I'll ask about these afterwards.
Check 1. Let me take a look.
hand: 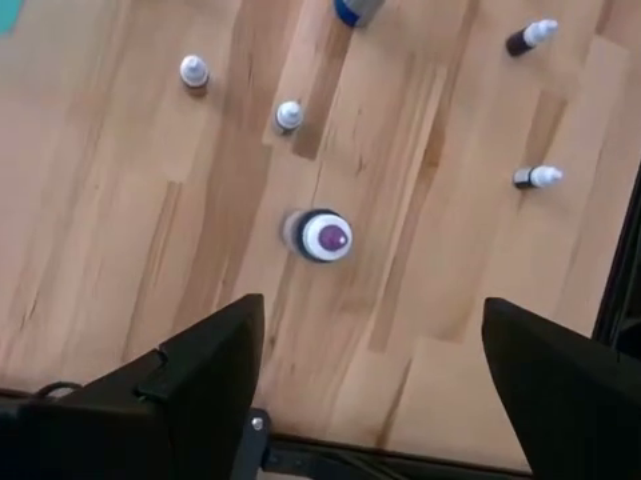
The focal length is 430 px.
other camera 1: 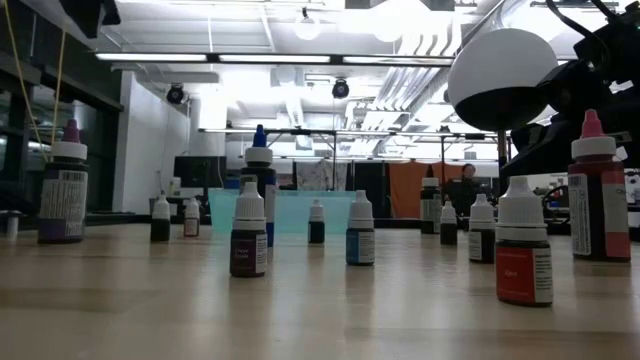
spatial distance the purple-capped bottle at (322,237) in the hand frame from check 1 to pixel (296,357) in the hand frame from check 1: 14.1cm
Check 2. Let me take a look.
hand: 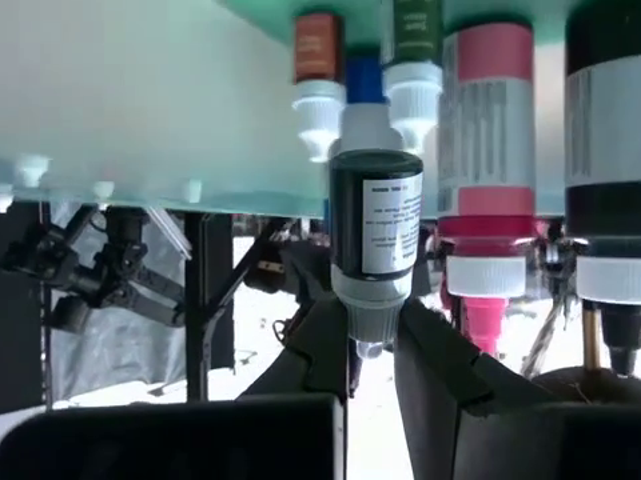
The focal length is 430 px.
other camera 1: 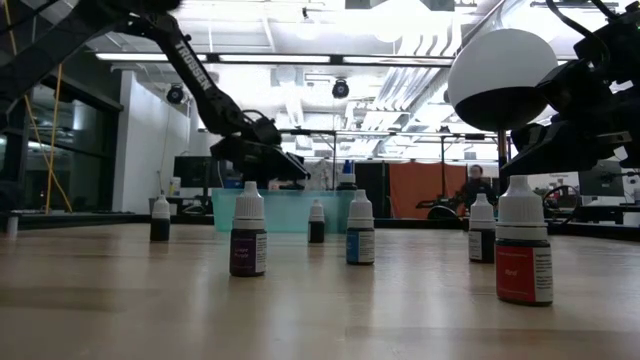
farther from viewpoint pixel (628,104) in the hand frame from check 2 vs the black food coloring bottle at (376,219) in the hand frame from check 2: pixel (628,104) in the hand frame from check 2
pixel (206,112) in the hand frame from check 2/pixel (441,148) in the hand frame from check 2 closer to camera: pixel (441,148) in the hand frame from check 2
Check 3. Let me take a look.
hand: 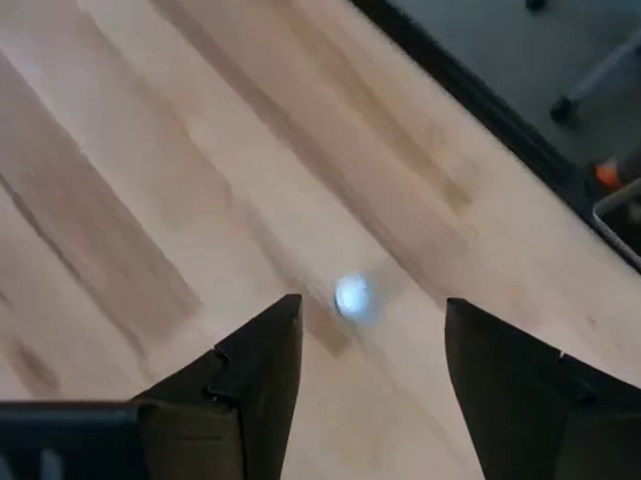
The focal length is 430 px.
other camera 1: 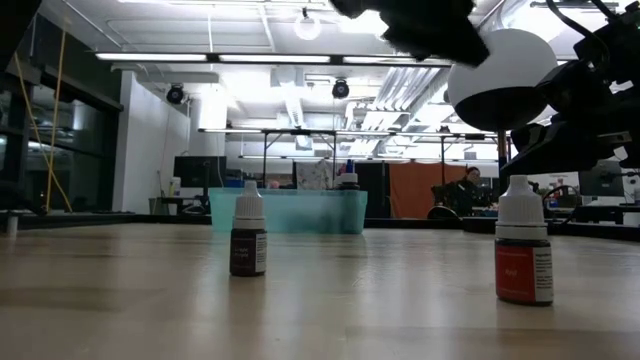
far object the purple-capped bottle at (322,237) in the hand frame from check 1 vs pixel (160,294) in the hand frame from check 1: pixel (160,294) in the hand frame from check 1
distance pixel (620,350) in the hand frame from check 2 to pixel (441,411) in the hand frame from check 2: 10.6cm
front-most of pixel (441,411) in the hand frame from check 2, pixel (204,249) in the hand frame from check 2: pixel (441,411) in the hand frame from check 2
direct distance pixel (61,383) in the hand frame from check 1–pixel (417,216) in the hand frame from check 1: 29.6cm
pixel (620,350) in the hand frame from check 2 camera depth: 13.6cm
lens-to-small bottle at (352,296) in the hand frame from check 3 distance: 18.3cm
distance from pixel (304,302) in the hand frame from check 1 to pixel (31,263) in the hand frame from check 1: 19.4cm
